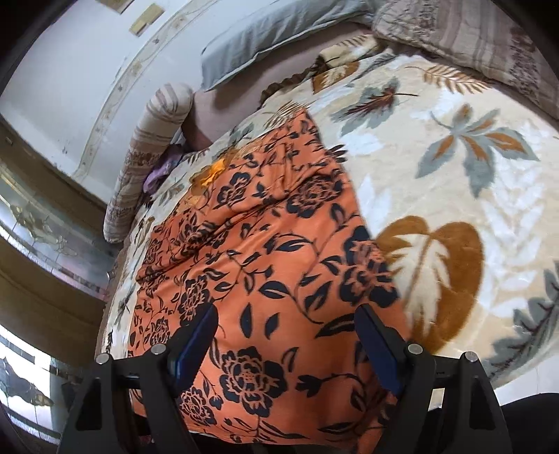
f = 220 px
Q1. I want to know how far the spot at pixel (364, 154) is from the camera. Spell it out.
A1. two hundred thirty millimetres

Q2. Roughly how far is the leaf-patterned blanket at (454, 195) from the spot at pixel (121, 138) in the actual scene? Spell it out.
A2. one thousand three hundred fifty-four millimetres

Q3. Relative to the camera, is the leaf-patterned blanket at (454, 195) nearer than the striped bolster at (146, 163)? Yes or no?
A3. yes

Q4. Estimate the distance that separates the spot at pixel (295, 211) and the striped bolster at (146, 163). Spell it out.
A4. six hundred fifty-four millimetres

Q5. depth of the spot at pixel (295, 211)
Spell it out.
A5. two hundred forty-three millimetres

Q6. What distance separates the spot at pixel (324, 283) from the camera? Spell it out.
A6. one hundred seventy-three millimetres

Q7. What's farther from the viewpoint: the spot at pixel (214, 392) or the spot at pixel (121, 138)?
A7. the spot at pixel (121, 138)

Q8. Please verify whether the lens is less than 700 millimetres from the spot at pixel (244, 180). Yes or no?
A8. yes

